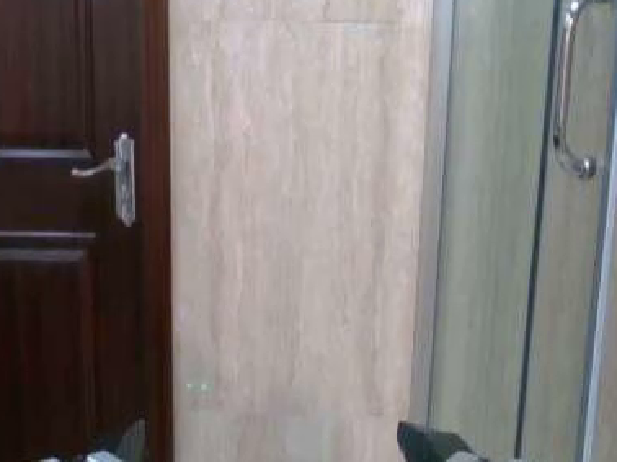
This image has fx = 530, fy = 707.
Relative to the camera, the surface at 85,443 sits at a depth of 1186 mm.
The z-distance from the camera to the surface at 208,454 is 1126 mm.
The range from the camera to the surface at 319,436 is 1156 mm.
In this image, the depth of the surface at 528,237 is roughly 824 mm.
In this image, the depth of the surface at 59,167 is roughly 1116 mm.
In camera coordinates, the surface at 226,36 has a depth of 1048 mm.
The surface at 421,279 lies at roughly 1132 mm from the camera.
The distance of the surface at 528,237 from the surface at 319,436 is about 554 mm.
